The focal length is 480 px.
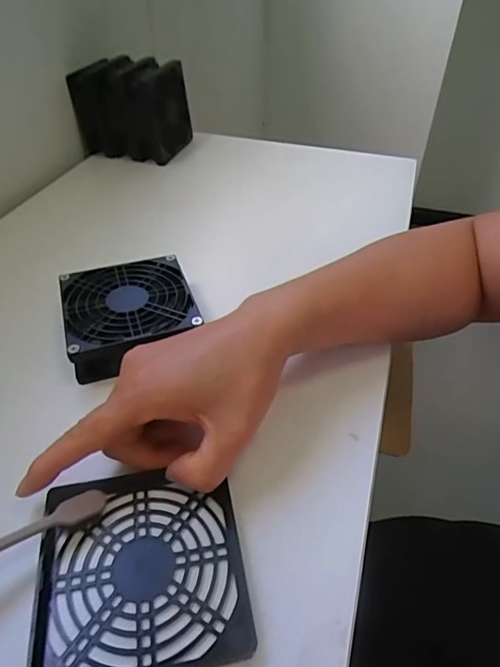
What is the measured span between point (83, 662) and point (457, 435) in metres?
0.79

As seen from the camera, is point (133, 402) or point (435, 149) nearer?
point (133, 402)

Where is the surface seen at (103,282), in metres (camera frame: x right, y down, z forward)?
(-0.112, -0.039, 0.361)

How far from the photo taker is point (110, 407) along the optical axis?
9.54 inches

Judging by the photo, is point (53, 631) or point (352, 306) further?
point (352, 306)

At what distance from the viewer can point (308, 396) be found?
1.049 feet

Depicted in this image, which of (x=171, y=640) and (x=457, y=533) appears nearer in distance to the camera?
(x=171, y=640)

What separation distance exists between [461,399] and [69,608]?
2.534ft

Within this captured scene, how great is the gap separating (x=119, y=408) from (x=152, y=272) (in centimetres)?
15.6

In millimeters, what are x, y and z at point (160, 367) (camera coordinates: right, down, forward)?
(-46, 18, 245)

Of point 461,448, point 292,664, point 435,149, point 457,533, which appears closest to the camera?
point 292,664

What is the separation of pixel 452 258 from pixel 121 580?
28.8 cm

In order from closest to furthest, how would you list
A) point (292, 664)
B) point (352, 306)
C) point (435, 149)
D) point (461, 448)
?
point (292, 664)
point (352, 306)
point (461, 448)
point (435, 149)

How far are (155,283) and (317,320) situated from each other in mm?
136

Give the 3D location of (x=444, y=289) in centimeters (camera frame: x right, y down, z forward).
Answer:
(13.3, -3.0, 32.4)

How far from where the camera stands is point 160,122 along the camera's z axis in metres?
0.56

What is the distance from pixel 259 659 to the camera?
21.0 cm

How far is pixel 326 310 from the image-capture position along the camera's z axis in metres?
0.29

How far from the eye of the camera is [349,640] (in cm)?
21.8

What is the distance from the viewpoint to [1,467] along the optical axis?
534mm

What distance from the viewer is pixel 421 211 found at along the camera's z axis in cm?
158.7

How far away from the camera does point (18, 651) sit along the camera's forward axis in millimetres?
208

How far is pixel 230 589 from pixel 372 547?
293mm
